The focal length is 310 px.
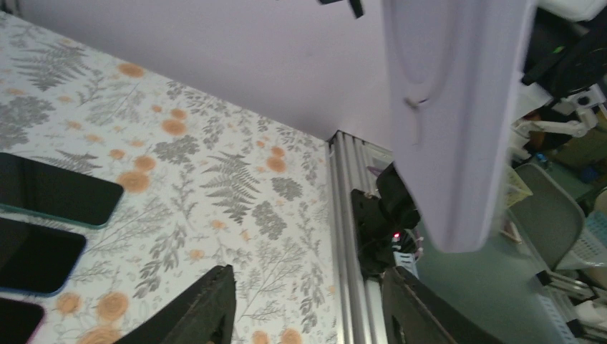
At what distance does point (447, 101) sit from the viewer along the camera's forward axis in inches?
3.29

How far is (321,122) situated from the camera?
2.573ft

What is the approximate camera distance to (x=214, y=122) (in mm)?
605

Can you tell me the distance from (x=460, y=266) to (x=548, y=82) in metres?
0.410

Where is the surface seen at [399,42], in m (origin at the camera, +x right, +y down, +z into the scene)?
(0.036, -0.048, 0.116)

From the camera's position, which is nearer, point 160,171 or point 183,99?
point 160,171

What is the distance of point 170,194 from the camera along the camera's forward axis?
446mm

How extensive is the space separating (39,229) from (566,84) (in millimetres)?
596

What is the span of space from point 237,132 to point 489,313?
1.932 feet

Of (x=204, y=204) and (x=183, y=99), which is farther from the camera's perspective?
(x=183, y=99)

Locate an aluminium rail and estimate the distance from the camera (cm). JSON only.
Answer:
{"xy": [347, 215], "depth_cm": 58.2}

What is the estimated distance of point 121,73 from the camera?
58.6 centimetres

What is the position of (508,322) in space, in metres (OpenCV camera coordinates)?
(0.382, 0.282, 0.574)

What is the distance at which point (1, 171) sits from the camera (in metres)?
0.354

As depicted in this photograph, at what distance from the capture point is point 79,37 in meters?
0.642

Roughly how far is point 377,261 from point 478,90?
479 mm

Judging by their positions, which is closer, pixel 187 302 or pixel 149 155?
pixel 187 302

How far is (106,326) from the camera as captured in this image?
306 millimetres
